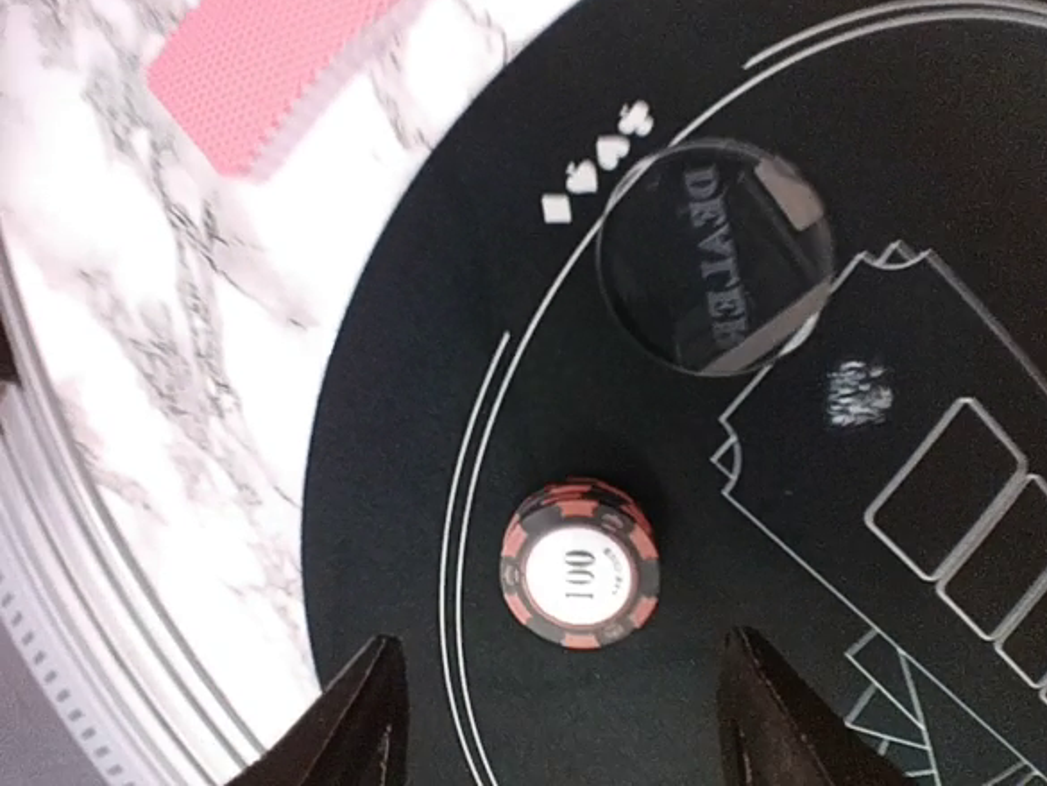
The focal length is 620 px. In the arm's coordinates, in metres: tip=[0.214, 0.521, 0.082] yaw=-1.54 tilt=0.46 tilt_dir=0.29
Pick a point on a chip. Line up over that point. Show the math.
Chip: at (578, 548)
Spot straight below the gripper: (589, 563)
Offset right in the image ≈ -0.002 m
Offset up in the image ≈ 0.004 m
Image right, in the arm's axes = (cos(yaw), sin(yaw)) = (cos(-1.54), sin(-1.54)) = (0.031, -1.000)
Image up, in the arm's axes = (-sin(yaw), cos(yaw)) = (1.000, 0.031)
Move = offset right × image right + offset up × image up = -0.002 × (0.031, -1.000) + 0.004 × (1.000, 0.031) = (0.004, 0.002) m
Goal = tip + move = (0.214, 0.521) + (0.004, 0.002) = (0.218, 0.523) m
Distance to move = √(0.004² + 0.002²) = 0.004 m
Lined up to begin with (within 0.02 m)? 0.004 < 0.02, so yes
